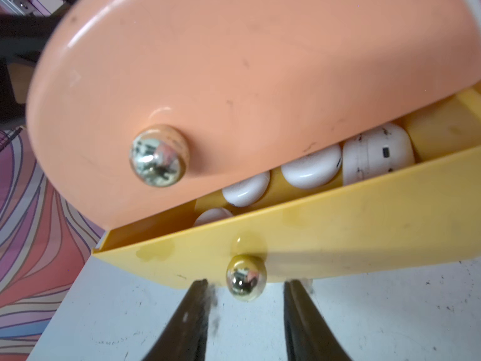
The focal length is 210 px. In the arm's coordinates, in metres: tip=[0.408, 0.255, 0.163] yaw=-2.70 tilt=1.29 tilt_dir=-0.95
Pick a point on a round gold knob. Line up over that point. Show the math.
Round gold knob: pixel (246, 271)
Spot straight below the gripper: (338, 343)
Offset right in the picture ≈ -0.016 m
Offset up in the picture ≈ 0.018 m
Picture right, in the arm's axes = (cos(yaw), sin(yaw)) = (cos(-2.70), sin(-2.70)) = (-0.904, -0.427)
Picture up, in the arm's axes = (-sin(yaw), cos(yaw)) = (0.427, -0.904)
Move = offset right * picture right + offset up * picture up = -0.016 * (-0.904, -0.427) + 0.018 * (0.427, -0.904) = (0.022, -0.009) m
Goal = tip + move = (0.408, 0.255) + (0.022, -0.009) = (0.430, 0.246) m
Length of the move = sqrt(0.022^2 + (-0.009)^2) = 0.024 m
Lined up already (within 0.02 m)? 0.024 >= 0.02, so no
